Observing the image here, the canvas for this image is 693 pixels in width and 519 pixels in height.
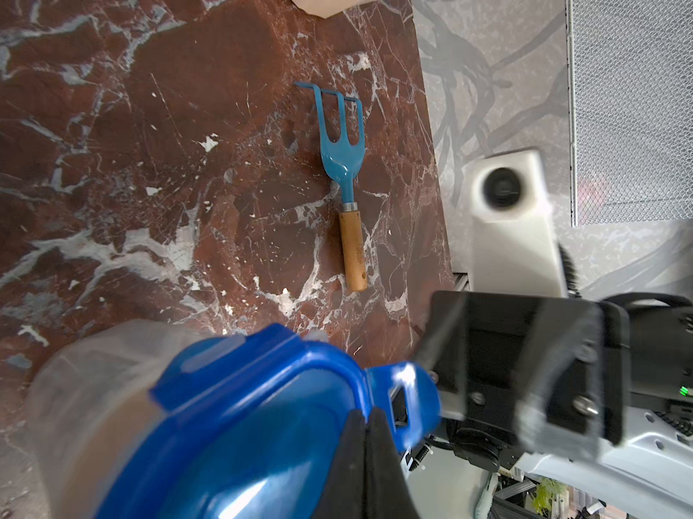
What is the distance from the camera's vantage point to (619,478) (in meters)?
0.256

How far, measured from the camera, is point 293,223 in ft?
0.876

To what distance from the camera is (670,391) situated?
0.163 meters

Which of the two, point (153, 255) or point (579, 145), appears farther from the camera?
point (579, 145)

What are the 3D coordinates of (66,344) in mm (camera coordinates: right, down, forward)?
(-140, 40, 155)

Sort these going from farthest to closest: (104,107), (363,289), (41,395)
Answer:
(363,289) > (104,107) > (41,395)

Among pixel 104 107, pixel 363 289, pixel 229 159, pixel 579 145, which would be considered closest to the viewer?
pixel 104 107

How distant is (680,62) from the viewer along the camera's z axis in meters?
0.343

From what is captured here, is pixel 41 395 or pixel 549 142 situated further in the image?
pixel 549 142

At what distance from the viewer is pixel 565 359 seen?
4.24 inches

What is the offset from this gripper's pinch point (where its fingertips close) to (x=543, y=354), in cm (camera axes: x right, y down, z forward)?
(6.7, -1.7, 0.9)

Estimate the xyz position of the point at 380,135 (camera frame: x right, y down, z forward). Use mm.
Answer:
(45, -153, 379)

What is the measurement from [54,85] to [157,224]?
0.075 meters

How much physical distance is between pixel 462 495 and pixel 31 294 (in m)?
0.761

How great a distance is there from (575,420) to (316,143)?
0.898 ft

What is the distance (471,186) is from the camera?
6.08 inches

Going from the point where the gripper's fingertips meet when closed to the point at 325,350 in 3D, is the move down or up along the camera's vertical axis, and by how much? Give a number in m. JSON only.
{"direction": "up", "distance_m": 0.024}

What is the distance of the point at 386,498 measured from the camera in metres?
0.061

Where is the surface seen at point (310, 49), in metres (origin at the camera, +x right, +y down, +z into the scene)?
(-0.034, -0.192, 0.286)

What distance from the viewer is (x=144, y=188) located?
0.181 m

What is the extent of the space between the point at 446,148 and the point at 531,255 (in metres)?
0.460

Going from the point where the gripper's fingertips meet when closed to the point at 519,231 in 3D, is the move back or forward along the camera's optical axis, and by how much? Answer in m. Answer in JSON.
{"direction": "forward", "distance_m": 0.061}

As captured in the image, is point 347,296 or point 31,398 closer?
point 31,398

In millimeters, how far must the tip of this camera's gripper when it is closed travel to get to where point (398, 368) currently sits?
21

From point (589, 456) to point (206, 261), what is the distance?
0.231 metres

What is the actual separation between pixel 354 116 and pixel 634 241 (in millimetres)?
495

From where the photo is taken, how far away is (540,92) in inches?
17.88
